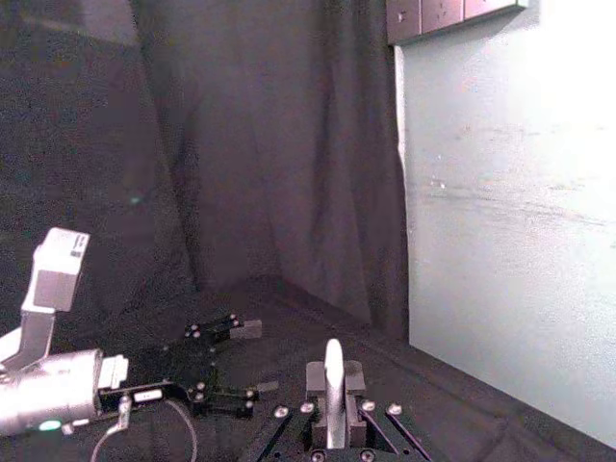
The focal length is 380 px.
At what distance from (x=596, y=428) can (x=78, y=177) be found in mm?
1012

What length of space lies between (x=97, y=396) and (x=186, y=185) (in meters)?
0.509

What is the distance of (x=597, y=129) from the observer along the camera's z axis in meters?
0.563

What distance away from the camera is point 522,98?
2.088 ft

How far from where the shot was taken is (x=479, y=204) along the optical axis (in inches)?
29.21

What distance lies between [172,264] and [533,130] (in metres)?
0.722

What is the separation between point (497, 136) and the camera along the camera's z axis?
685mm

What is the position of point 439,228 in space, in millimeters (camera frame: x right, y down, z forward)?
(290, -6, 833)

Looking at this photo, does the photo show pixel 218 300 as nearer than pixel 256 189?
Yes

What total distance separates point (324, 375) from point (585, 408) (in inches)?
29.84

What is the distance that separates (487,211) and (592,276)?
0.201 meters

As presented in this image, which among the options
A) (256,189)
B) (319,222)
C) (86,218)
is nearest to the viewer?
(86,218)

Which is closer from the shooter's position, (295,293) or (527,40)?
(527,40)

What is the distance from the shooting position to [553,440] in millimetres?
367

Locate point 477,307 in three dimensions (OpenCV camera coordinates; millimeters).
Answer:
(360, 161, 797)

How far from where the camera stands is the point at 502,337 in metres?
0.765

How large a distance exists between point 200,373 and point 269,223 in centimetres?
54.7

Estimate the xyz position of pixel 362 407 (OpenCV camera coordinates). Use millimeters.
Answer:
(20, 63, 135)

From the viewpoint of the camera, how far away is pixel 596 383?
642 mm

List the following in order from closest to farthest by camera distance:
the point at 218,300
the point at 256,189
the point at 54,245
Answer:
the point at 54,245 < the point at 218,300 < the point at 256,189

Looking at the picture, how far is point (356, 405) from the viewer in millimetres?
136

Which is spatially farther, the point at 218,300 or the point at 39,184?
the point at 218,300

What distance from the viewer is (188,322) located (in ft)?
2.270
